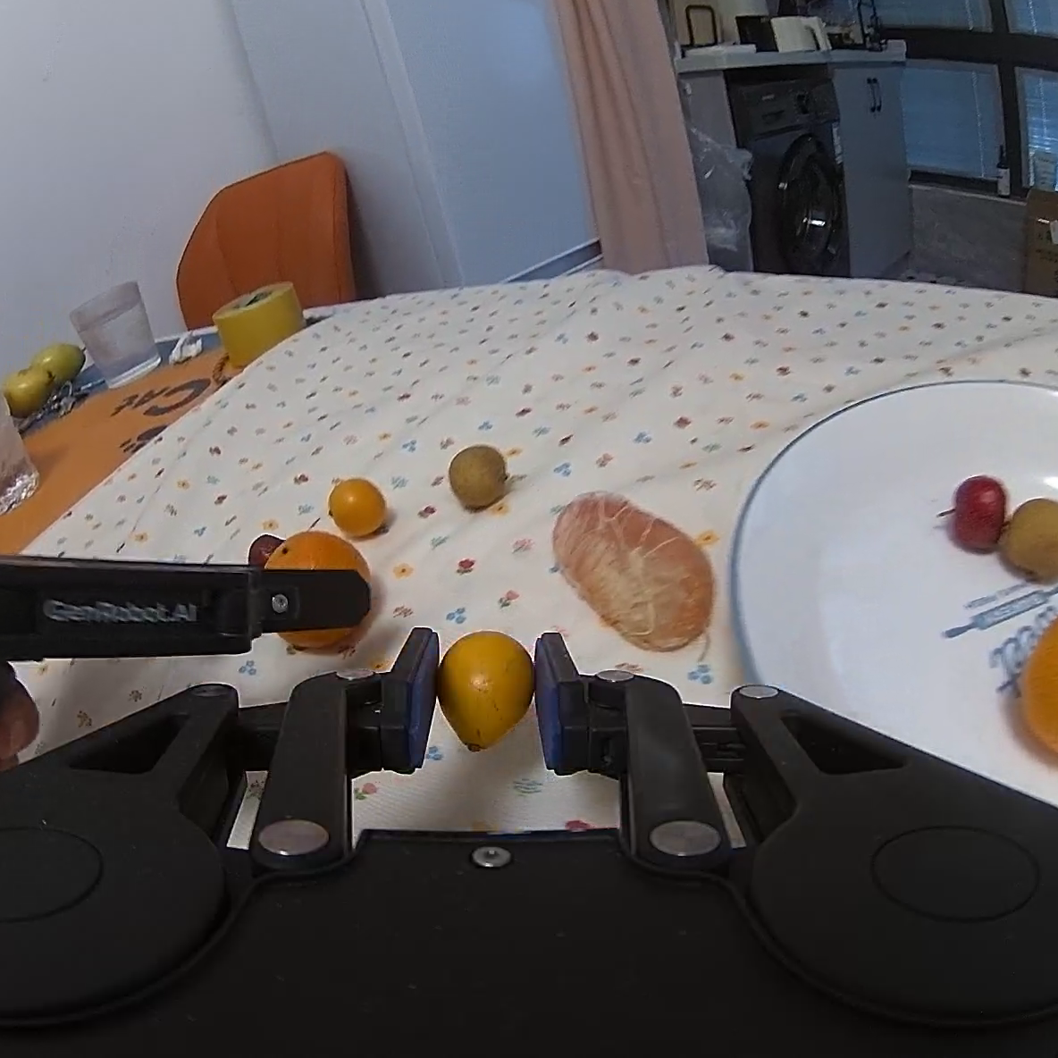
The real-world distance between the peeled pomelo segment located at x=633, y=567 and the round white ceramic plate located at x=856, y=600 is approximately seven centimetres.
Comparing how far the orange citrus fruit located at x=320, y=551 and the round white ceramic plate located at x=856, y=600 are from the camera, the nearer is the round white ceramic plate.
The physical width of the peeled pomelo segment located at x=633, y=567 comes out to four centimetres.
